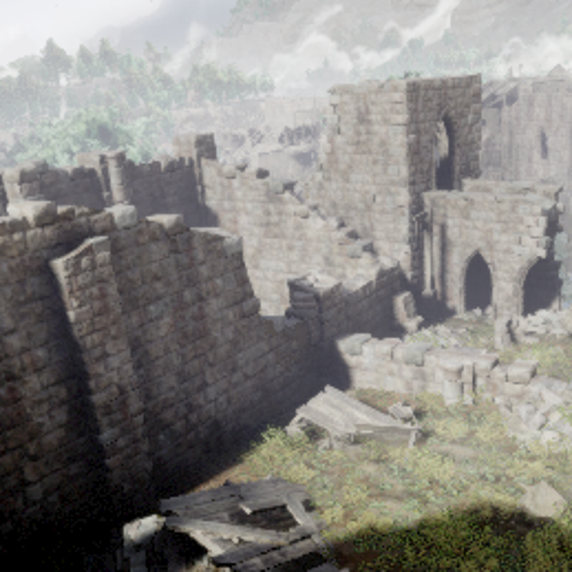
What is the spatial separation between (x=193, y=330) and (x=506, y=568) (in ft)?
33.3

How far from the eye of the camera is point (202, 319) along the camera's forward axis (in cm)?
1941

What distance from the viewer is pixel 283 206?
29.8m

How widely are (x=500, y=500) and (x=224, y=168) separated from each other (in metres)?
20.1

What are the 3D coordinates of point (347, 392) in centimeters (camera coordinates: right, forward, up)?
(212, 2347, -364)

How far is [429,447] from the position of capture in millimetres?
18570

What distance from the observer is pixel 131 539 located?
15.1 meters

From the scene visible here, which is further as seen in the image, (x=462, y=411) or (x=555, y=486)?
(x=462, y=411)

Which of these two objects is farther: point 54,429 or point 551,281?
point 551,281

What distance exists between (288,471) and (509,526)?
19.7 feet

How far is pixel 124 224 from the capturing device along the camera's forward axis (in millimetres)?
17049

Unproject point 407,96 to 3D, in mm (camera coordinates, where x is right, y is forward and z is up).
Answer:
(5146, 30413, 7629)

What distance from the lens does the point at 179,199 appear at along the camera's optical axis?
31551 mm

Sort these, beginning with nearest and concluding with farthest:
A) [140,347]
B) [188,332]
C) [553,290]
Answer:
[140,347] → [188,332] → [553,290]

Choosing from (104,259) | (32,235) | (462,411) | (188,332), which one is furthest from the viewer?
(462,411)

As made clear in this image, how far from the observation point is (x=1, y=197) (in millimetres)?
24827

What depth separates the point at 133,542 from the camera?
1474 centimetres

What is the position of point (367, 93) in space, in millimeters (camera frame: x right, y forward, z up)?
(3637, 31667, 7978)

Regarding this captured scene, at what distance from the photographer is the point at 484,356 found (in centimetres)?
2100

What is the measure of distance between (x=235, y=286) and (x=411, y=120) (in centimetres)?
1423

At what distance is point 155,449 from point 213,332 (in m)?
3.57

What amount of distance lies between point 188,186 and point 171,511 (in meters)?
19.8

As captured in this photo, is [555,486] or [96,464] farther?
[96,464]
